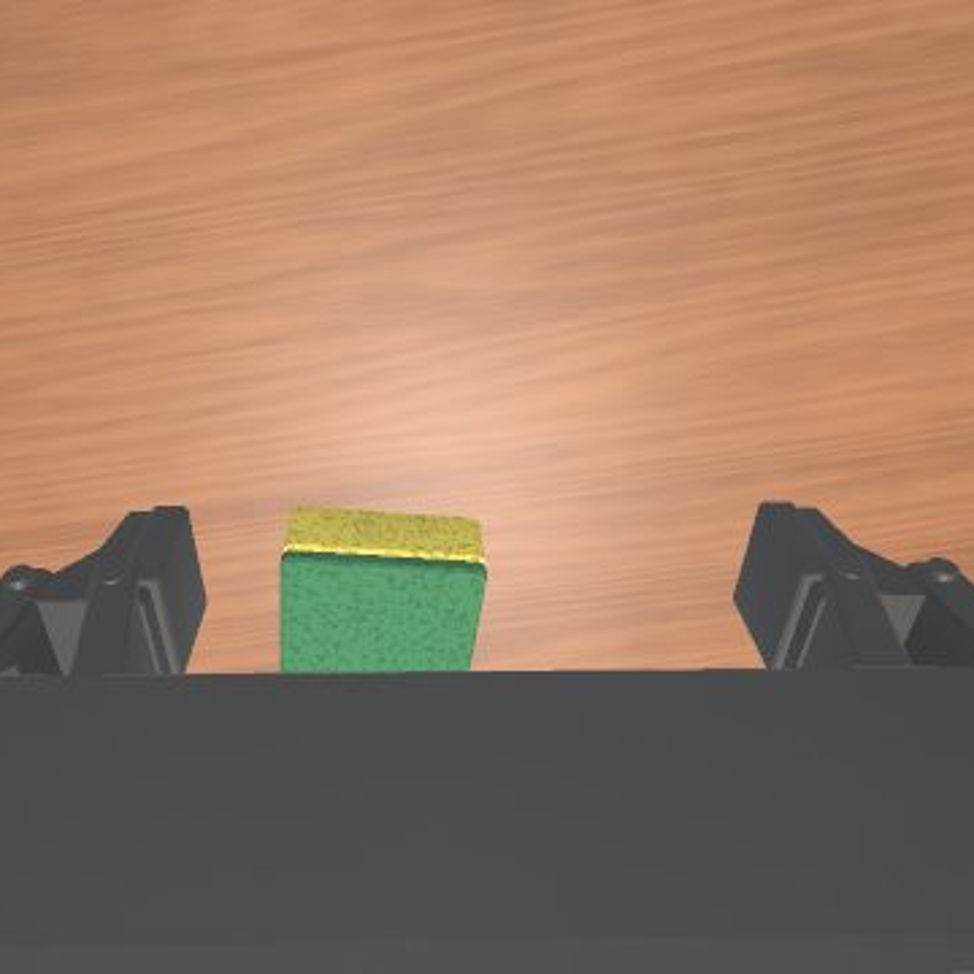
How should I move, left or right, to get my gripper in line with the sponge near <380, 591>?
Left
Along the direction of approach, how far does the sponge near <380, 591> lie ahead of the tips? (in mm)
74 mm
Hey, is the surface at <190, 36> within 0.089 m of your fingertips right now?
Nope
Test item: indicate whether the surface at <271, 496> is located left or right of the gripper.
Left
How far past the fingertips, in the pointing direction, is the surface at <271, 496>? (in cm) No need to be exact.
10 cm
